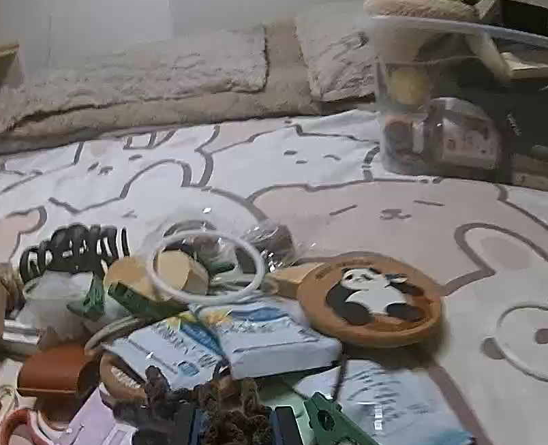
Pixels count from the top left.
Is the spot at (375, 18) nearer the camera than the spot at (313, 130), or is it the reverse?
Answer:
spot at (375, 18)
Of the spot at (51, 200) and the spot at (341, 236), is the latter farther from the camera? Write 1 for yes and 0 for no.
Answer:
0
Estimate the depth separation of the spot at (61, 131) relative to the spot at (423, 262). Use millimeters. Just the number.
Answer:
526
